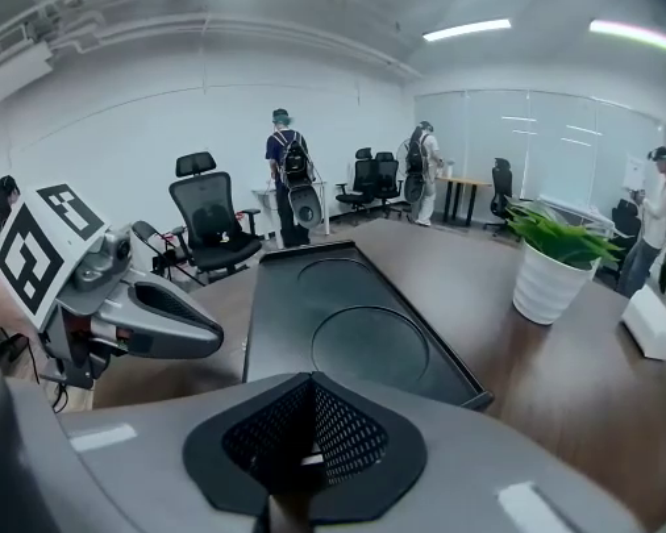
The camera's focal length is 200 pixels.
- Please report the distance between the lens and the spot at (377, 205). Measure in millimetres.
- Around 3799mm.
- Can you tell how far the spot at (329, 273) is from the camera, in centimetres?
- 22.8cm from the camera.
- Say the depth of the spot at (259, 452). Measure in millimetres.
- The camera is 56mm from the spot at (259, 452).
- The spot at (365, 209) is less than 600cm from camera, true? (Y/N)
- Y.
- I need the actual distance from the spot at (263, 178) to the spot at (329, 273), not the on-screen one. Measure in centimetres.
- It's about 265.2cm.
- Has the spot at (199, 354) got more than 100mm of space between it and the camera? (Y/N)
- Y.
